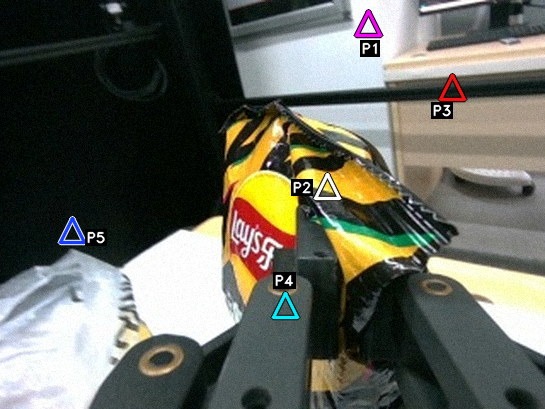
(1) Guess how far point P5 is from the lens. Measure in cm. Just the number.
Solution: 140.6
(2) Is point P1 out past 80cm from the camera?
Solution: Yes.
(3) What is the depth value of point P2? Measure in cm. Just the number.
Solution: 9.6
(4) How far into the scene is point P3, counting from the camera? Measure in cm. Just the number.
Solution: 97.3
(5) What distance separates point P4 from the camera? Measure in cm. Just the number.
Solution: 6.6
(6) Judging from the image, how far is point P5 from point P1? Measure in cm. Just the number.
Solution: 130.9
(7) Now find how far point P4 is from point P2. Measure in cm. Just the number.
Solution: 3.9
